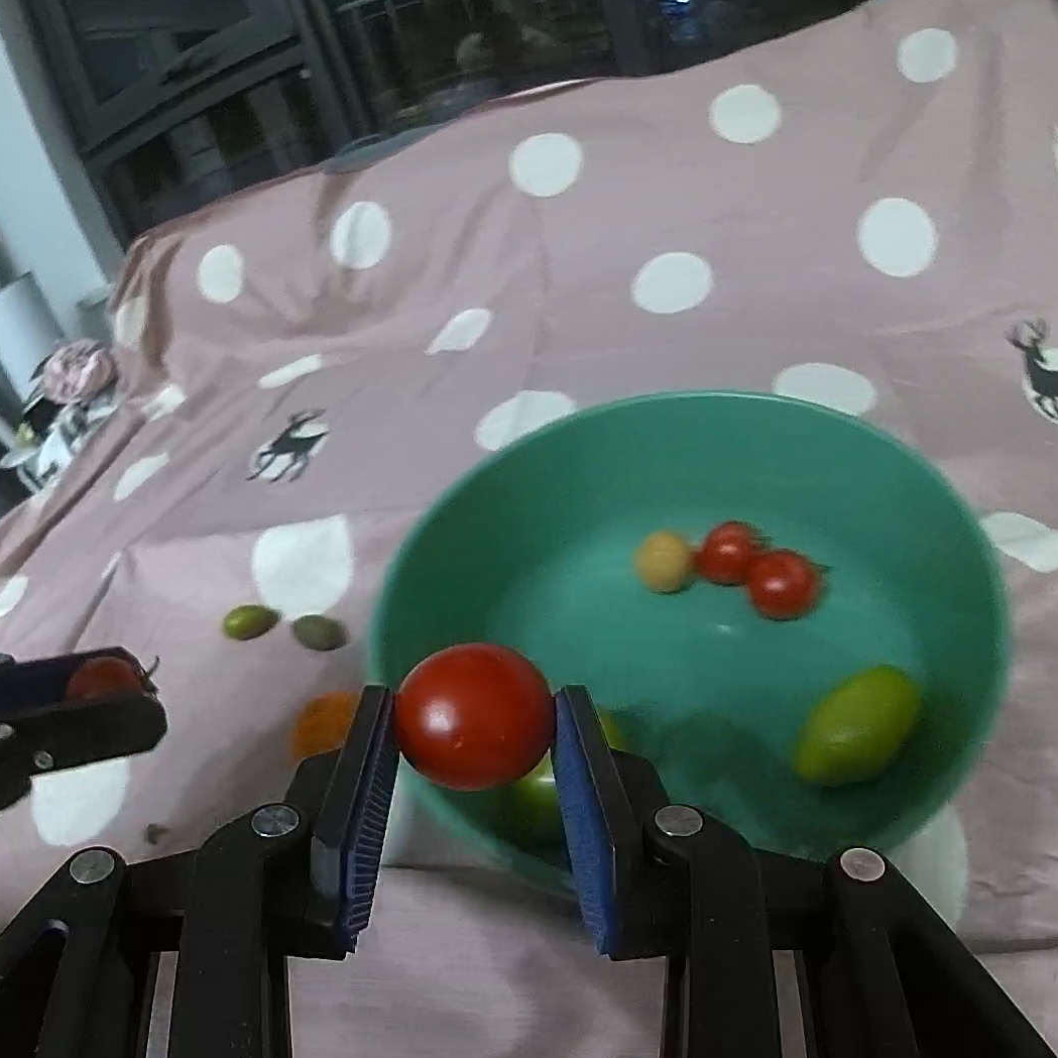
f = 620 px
> open gripper how much for the bright red tomato seen at (473, 728) in centimeters? Tell me briefly.
Probably around 3.0 cm.
> Give me the depth of the cluttered shelf seen at (66, 398). [centimeters] Tell me briefly.
75.5 cm from the camera.
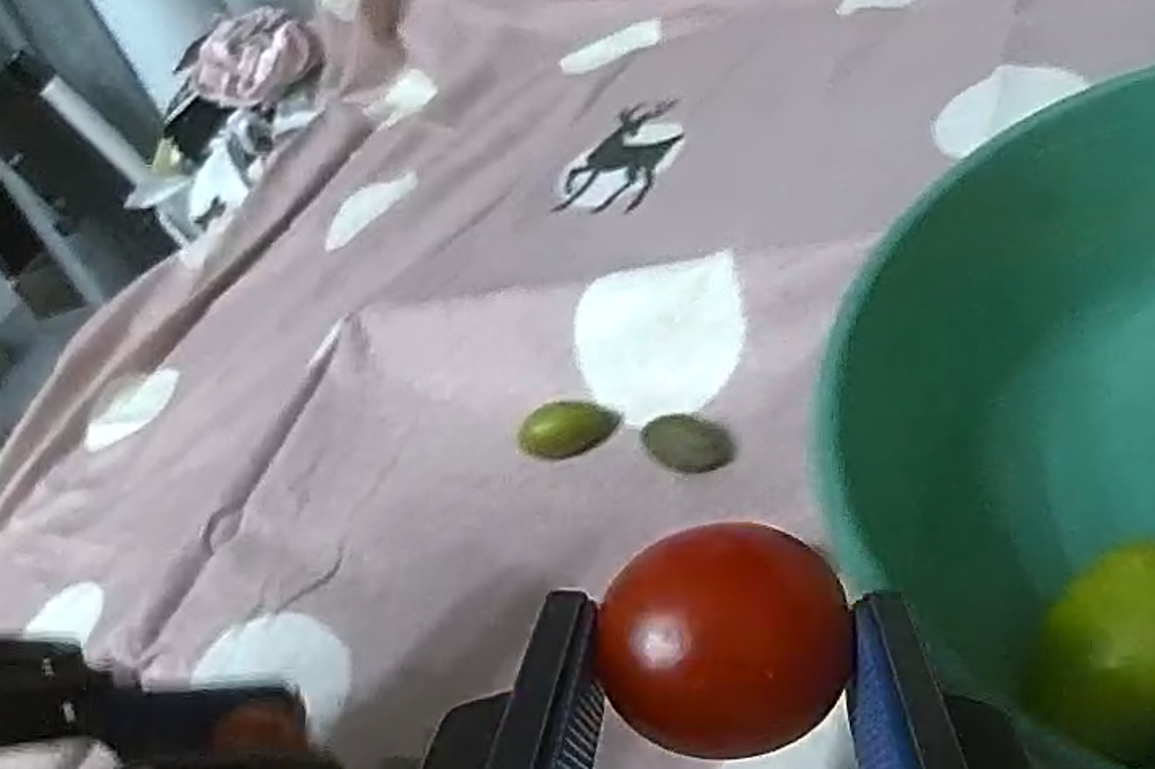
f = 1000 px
> open gripper how much for the red tomato seen at (726, 661) in centimeters? Tell me briefly.
Probably around 3.0 cm.
> Give me the depth of the red tomato seen at (726, 661). [centimeters] Tell me briefly.
10.7 cm from the camera.
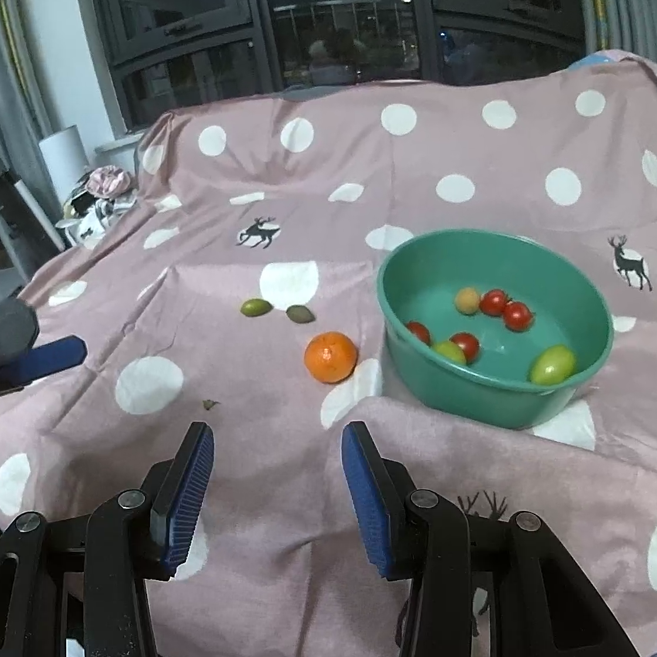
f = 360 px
> open gripper how much for the orange seen at (329, 356) in centimeters? Tell me briefly.
Probably around 4.6 cm.
> Give me the depth of the small leaf scrap seen at (209, 404). [centimeters] Tell me briefly.
31.4 cm from the camera.
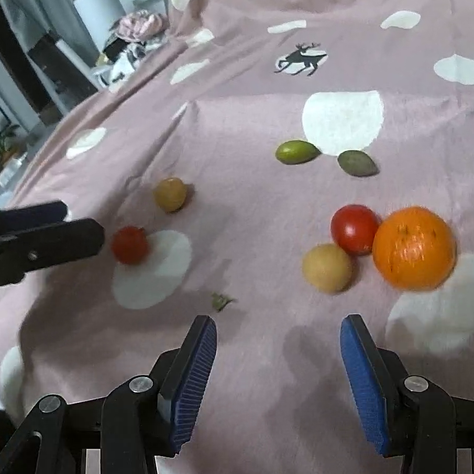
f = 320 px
> open gripper how much for the pale yellow fruit seen at (327, 267) in centimeters? Tell me briefly.
Probably around 2.9 cm.
> Give me the depth of the small stem scrap seen at (221, 300). [centimeters] Tell me briefly.
19.6 cm from the camera.
